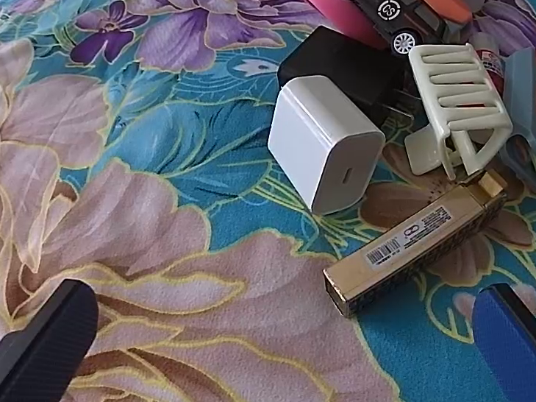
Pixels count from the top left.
- Which way does the cream slotted clip slide in the picture if it's pulled away from the white charger block at (324, 141), left or right?
= right
- In OpenGL-style texture coordinates with v = 0 at the bottom of the image, which has the smaller v, the black toy car or the white charger block at (324, 141)?
= the white charger block
- Setting something down next to the cream slotted clip but not between the cream slotted clip and the white charger block at (324, 141), which side of the cream slotted clip should it go, left or right?
= right
- If you spun the picture half a turn, which of the black toy car or the white charger block at (324, 141) would sit lower in the frame?
= the black toy car
